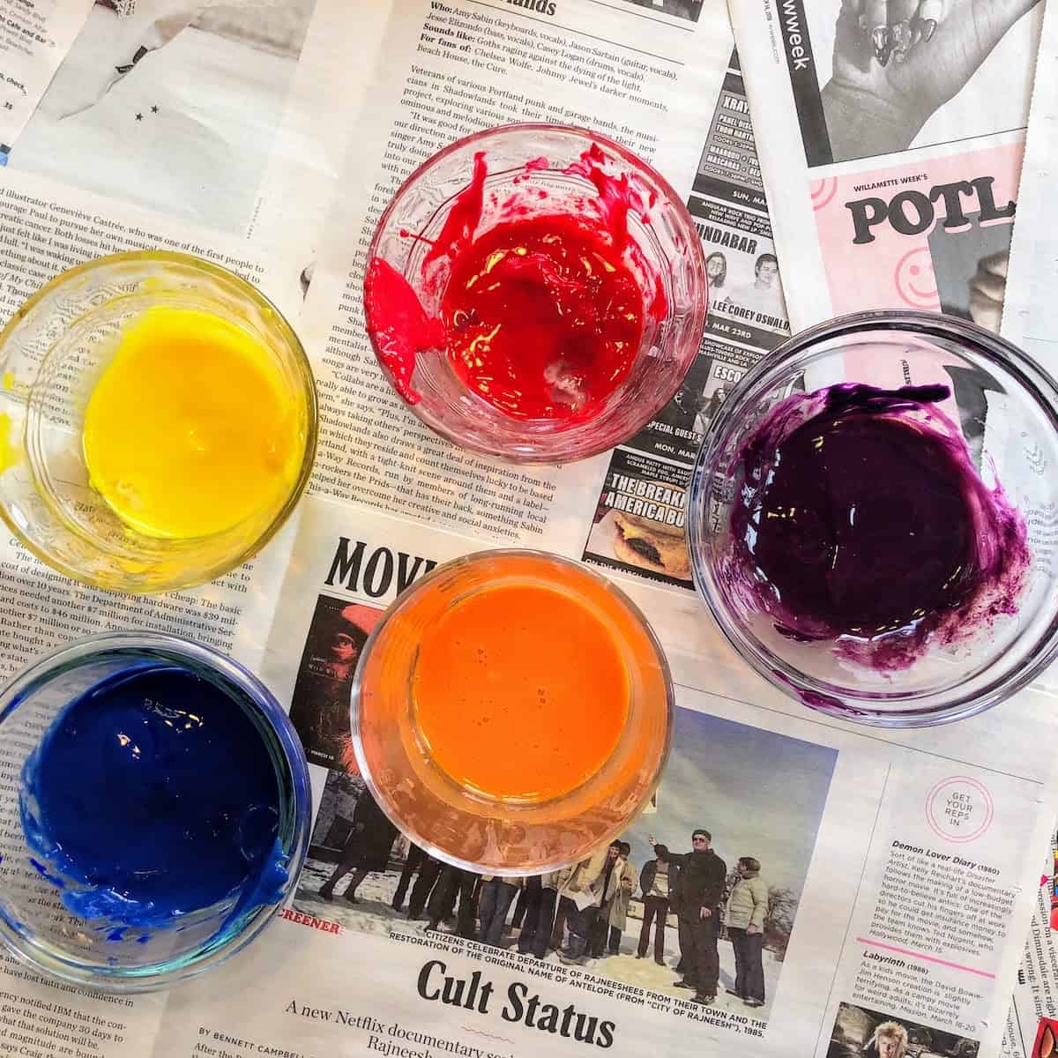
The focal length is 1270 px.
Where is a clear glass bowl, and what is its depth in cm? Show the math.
Location: (557, 197)
Edges: (485, 133), (612, 444)
Span in pixels = sqrt((612 - 485)^2 + (444 - 133)^2) = 336 px
Physical span ≈ 8.7 cm
Depth = focal length * physical span / span in pixels = 1270 * 8.7 / 336 = 32.9 cm
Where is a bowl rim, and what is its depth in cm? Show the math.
Location: (630, 163)
Edges: (551, 465), (557, 122)
Span in pixels = sqrt((557 - 551)^2 + (465 - 122)^2) = 343 px
Physical span ≈ 8.7 cm
Depth = focal length * physical span / span in pixels = 1270 * 8.7 / 343 = 32.2 cm
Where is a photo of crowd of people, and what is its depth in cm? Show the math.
Location: (617, 890)
Edges: (295, 899), (808, 861)
Span in pixels = sqrt((808 - 295)^2 + (899 - 861)^2) = 514 px
Physical span ≈ 14.0 cm
Depth = focal length * physical span / span in pixels = 1270 * 14.0 / 514 = 34.6 cm
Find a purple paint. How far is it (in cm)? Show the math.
Location: (872, 525)
Edges: (747, 440), (1014, 612)
Span in pixels = sqrt((1014 - 747)^2 + (612 - 440)^2) = 318 px
Physical span ≈ 8.3 cm
Depth = focal length * physical span / span in pixels = 1270 * 8.3 / 318 = 33.1 cm
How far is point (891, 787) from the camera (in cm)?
34.3
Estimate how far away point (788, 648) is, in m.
0.335
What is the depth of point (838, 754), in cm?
34.3
